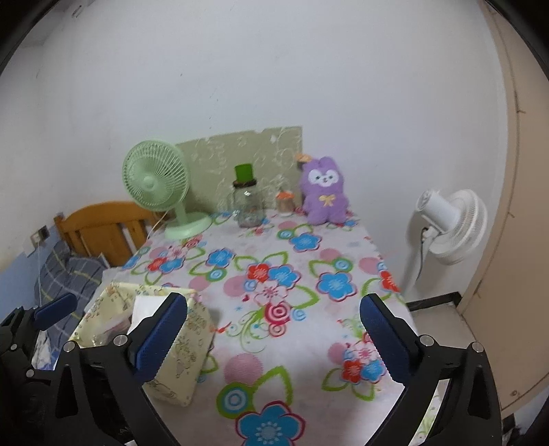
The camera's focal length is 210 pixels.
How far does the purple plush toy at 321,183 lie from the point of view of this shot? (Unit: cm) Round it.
I'd estimate 60 centimeters.
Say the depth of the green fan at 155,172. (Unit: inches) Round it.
The depth is 19 inches.
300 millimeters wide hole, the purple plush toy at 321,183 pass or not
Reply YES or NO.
YES.
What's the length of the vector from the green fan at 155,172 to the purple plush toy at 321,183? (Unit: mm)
It comes to 468 millimeters.
